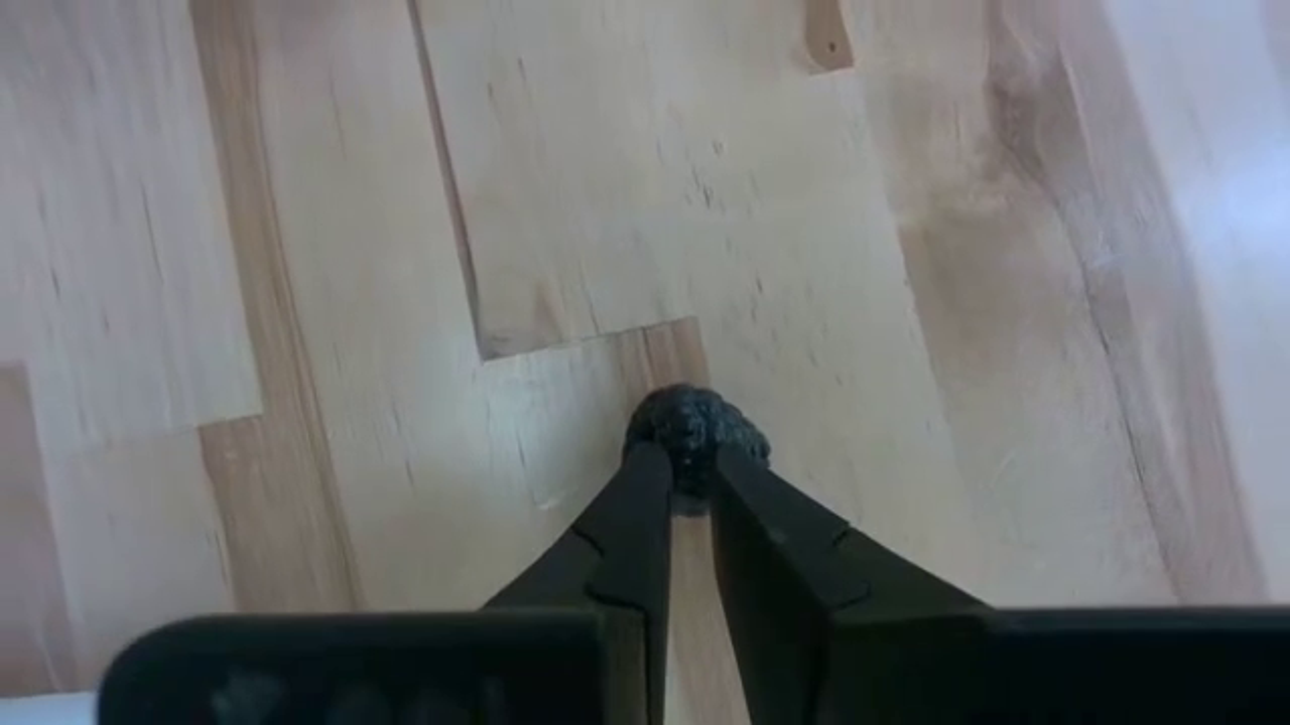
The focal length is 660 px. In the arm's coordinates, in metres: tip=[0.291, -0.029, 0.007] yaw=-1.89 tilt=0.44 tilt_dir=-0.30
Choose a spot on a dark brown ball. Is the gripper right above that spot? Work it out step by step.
Dark brown ball: at (694, 431)
Where the gripper would land: (697, 463)
Error right in the picture ≈ -0.002 m
Error up in the picture ≈ 0.007 m
Picture right, in the arm's axes = (cos(yaw), sin(yaw)) = (cos(-1.89), sin(-1.89)) = (-0.314, -0.949)
Picture up, in the arm's axes = (-sin(yaw), cos(yaw)) = (0.949, -0.314)
Move = error right * picture right + error up * picture up = -0.002 * (-0.314, -0.949) + 0.007 * (0.949, -0.314) = (0.007, 0.000) m
Goal = tip + move = (0.291, -0.029) + (0.007, 0.000) = (0.298, -0.029) m
Distance to move = sqrt(0.007^2 + 0.000^2) = 0.007 m
Lined up (within 0.02 m)? 0.007 < 0.02, so yes
